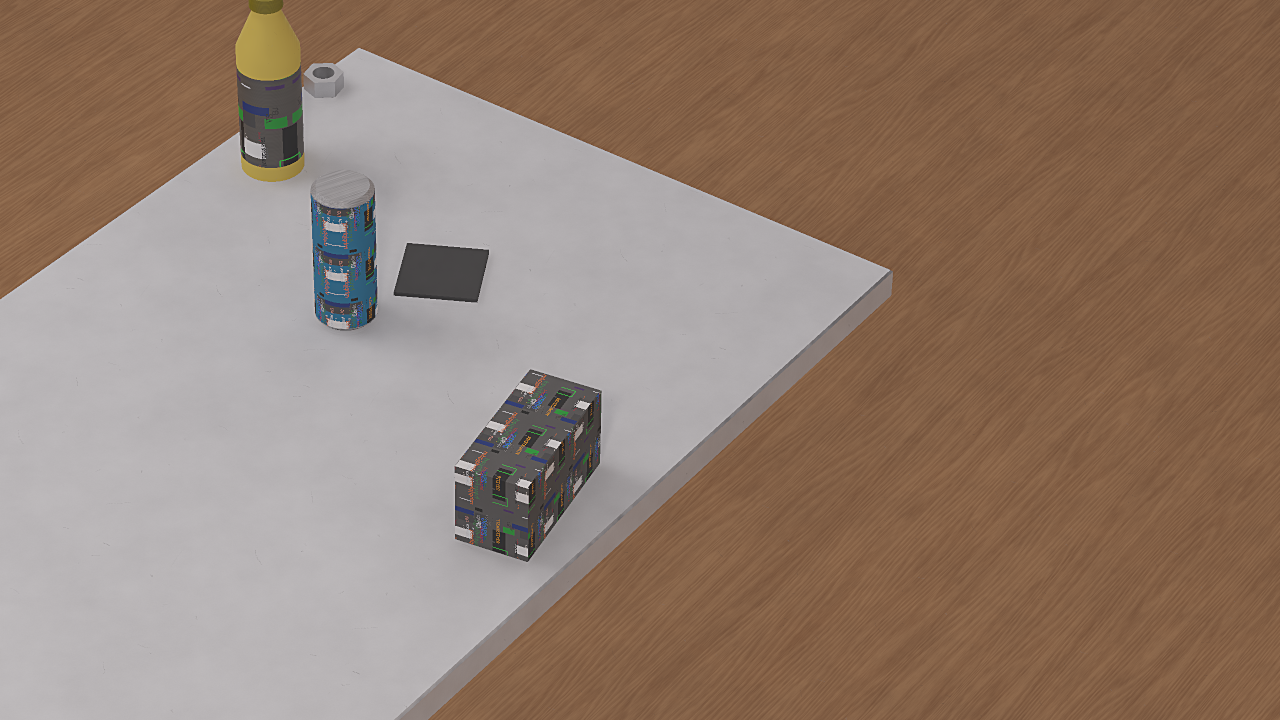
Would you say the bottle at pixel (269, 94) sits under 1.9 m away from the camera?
nope
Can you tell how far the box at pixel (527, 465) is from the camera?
roughly 2.81 m
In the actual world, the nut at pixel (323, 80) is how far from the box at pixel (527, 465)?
roughly 0.66 m
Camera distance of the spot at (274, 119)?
roughly 3.20 m
